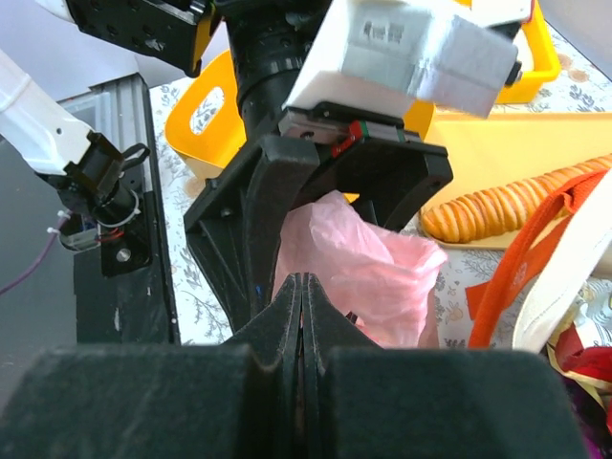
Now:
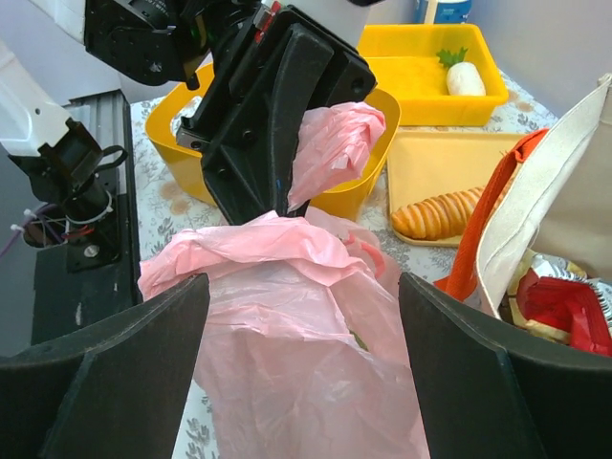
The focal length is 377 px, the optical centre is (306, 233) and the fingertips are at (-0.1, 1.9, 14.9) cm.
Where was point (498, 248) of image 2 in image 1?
[538, 314]
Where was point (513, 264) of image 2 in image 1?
[554, 323]
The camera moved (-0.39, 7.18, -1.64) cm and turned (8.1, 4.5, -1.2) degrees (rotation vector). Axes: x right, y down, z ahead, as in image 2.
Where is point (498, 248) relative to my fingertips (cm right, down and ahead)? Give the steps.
Match in image 1: (538, 314)
Lens distortion: small
Corrected for the turn = (538, 314) rotated by (-8.1, -4.5, 1.2) degrees = (505, 372)
Shift in y = 372 - 248 = 124 px
Pixels from centre = 372 - 233 = 139 px
Depth = (focal length * move down - pixels from centre * move ahead) / shift = (377 * 7.18 - 139 * (-1.64)) / 124 = (2706.86 - (-227.96)) / 124 = 2934.82 / 124 = 23.7 cm
Right of the camera = (x - centre x) * depth / focal length = (498 - 306) * 23.7 / 377 = 12.1 cm
Down from the camera = (y - centre y) * depth / focal length = (248 - 233) * 23.7 / 377 = 0.9 cm
From the fingertips = (right, down, depth) - fingertips = (12.1, 0.9, 23.7) - (-0.1, 1.9, 14.9) = (12.2, -1.0, 8.8) cm
Between the fingers? no
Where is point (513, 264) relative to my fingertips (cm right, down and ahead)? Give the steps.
Match in image 1: (554, 323)
Lens distortion: small
Corrected for the turn = (554, 323) rotated by (-8.1, -4.5, 1.2) degrees = (521, 381)
Shift in y = 381 - 264 = 117 px
Pixels from centre = 381 - 233 = 148 px
Depth = (focal length * move down - pixels from centre * move ahead) / shift = (377 * 7.18 - 148 * (-1.64)) / 117 = (2706.86 - (-242.72)) / 117 = 2949.58 / 117 = 25.2 cm
Right of the camera ~ 14.0 cm
Down from the camera ~ 2.1 cm
From the fingertips = (right, down, depth) - fingertips = (14.0, 2.1, 25.2) - (-0.1, 1.9, 14.9) = (14.1, 0.2, 10.3) cm
Between the fingers? no
